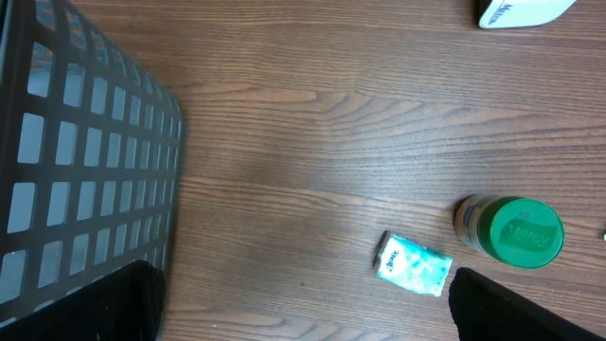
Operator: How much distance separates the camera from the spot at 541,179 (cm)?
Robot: 36.1 centimeters or so.
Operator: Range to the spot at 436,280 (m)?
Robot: Maybe 0.339 meters.
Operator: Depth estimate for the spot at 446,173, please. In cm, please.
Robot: The spot at 446,173 sits about 37.0 centimeters away.
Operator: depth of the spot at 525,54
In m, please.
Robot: The camera is 0.367 meters from the spot at 525,54.
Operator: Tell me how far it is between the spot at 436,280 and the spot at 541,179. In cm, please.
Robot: Roughly 17.7 centimeters in a straight line.
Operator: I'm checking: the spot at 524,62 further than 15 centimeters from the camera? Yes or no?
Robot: yes
